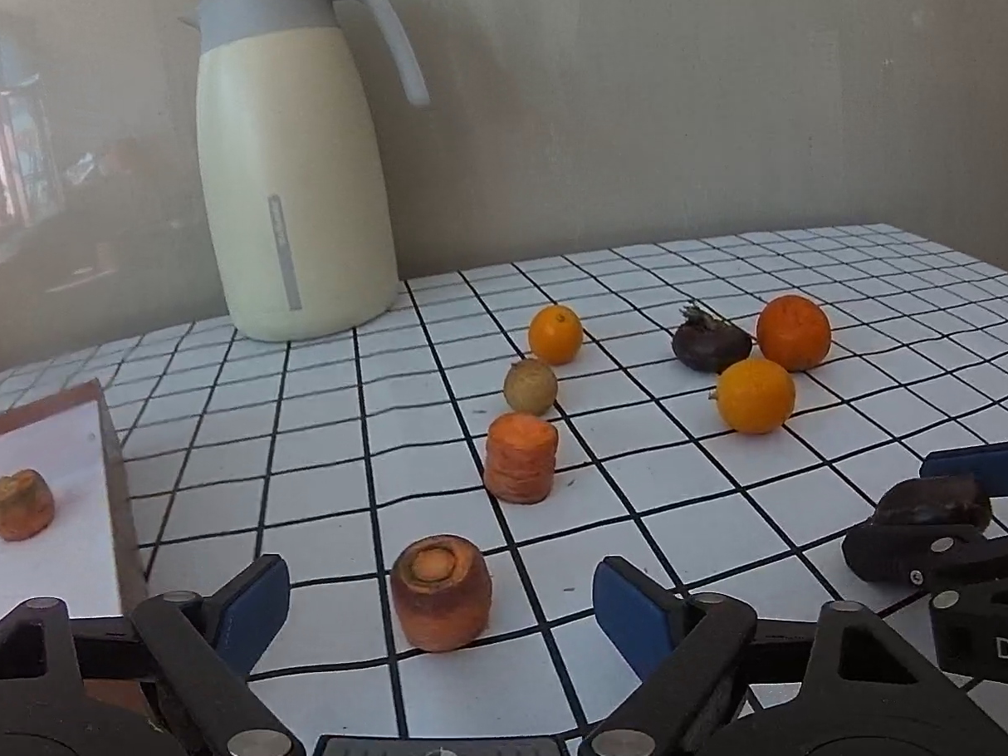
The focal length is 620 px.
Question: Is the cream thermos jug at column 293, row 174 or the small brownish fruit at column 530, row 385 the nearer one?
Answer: small brownish fruit

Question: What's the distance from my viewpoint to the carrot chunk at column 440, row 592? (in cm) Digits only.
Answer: 16.7

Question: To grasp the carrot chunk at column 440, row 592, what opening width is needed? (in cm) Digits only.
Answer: 2.9

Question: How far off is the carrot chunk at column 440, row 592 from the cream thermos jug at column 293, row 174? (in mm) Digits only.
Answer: 311

